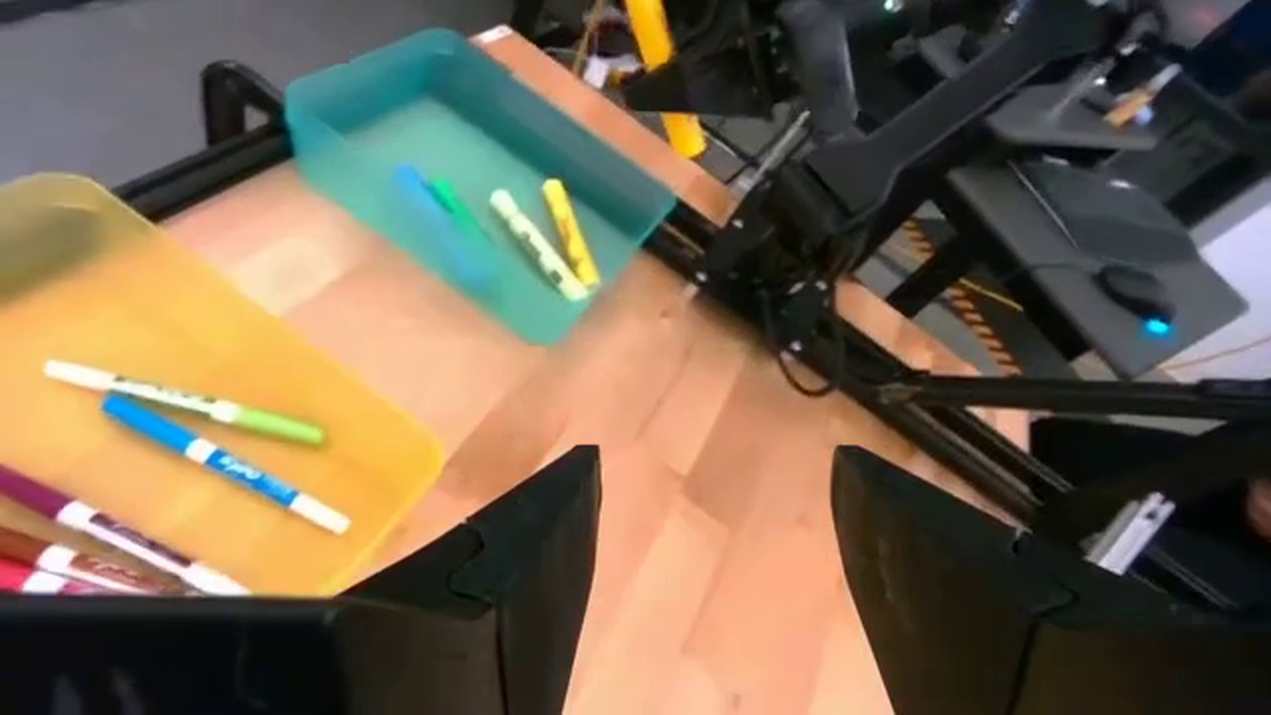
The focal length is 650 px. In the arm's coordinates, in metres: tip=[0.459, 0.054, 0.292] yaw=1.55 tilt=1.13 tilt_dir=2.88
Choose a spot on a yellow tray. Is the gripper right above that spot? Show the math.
Yellow tray: pixel (199, 429)
Spot straight below the gripper: below the picture
Offset right in the picture ≈ -0.138 m
Offset up in the picture ≈ 0.145 m
Picture right, in the arm's axes = (cos(yaw), sin(yaw)) = (cos(1.55), sin(1.55)) = (0.021, 1.000)
Picture up, in the arm's axes = (-sin(yaw), cos(yaw)) = (-1.000, 0.021)
Move = offset right × picture right + offset up × picture up = -0.138 × (0.021, 1.000) + 0.145 × (-1.000, 0.021) = (-0.148, -0.135) m
New position = tip + move = (0.459, 0.054) + (-0.148, -0.135) = (0.311, -0.081) m
Distance to move = √((-0.148)² + (-0.135)²) = 0.200 m
Lined up (within 0.02 m)? 0.200 ≥ 0.02, so no
